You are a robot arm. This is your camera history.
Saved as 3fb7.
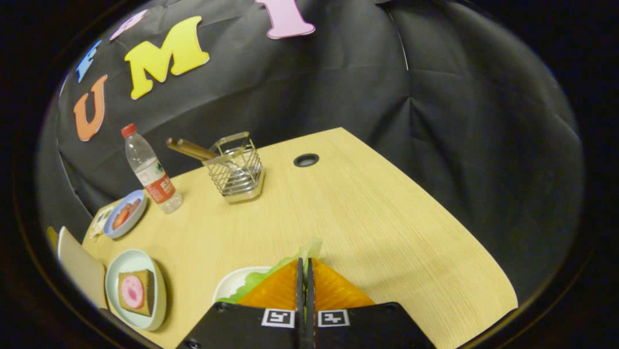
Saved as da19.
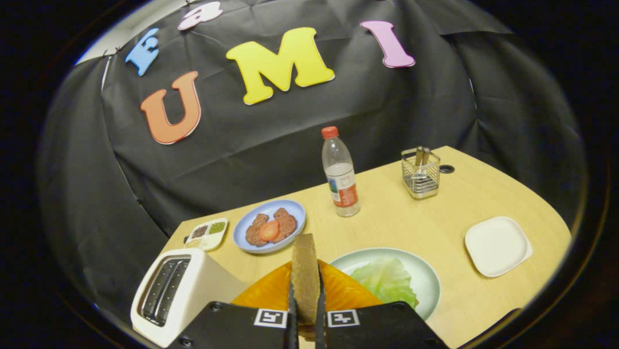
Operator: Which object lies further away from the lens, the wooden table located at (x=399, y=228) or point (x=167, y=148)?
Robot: point (x=167, y=148)
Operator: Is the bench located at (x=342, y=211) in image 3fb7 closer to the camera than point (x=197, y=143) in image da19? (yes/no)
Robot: Yes.
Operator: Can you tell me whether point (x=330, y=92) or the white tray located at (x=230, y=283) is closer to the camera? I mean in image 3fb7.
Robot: white tray located at (x=230, y=283)
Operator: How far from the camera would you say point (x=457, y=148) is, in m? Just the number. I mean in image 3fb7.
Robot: 0.479
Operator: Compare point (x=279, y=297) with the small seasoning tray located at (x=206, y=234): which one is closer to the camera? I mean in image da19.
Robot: point (x=279, y=297)
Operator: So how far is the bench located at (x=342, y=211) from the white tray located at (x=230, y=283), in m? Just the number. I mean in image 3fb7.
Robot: 0.188
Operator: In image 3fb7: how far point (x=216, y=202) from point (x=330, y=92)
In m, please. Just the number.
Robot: 0.578
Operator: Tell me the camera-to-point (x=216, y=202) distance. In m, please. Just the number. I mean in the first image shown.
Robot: 0.337
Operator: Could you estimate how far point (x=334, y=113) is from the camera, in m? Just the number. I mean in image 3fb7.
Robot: 0.677
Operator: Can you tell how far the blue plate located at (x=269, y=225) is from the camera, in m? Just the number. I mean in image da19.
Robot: 0.436
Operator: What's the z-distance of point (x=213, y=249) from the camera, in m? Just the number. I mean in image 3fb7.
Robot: 0.221
